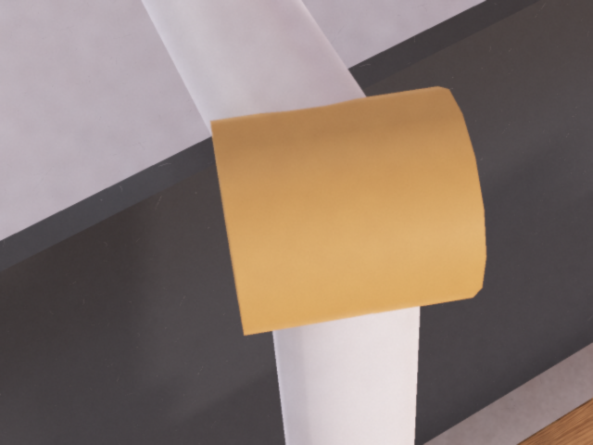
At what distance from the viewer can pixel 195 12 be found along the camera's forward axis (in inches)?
18.92

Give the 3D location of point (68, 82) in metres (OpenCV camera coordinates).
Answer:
(-0.437, -0.267, 2.081)

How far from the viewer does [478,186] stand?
398mm

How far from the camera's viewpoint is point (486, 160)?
3.103ft

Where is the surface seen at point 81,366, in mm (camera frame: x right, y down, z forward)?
(-166, 111, 837)

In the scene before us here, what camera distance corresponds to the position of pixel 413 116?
0.409 metres

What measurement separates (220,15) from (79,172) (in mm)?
1556

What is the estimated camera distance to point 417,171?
39.7 cm

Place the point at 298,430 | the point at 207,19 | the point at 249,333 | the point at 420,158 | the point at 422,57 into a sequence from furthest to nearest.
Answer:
1. the point at 422,57
2. the point at 298,430
3. the point at 207,19
4. the point at 249,333
5. the point at 420,158

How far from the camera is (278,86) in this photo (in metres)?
0.438

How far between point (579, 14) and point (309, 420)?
45.3 cm

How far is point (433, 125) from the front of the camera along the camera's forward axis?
1.329 ft

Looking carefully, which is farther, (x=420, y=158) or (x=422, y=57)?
(x=422, y=57)

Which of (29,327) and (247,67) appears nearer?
(247,67)

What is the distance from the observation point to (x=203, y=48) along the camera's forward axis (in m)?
0.471

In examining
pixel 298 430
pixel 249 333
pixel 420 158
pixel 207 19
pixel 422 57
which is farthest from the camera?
pixel 422 57

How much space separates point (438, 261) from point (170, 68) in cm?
174.5

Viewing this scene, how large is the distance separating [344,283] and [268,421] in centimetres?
82.4

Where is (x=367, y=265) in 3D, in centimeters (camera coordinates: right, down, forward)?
(2.6, 1.6, 40.1)

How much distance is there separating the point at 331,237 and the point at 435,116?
61 mm

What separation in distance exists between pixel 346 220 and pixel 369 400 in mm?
116

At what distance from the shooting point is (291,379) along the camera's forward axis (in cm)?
48.7

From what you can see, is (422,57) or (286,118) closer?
(286,118)
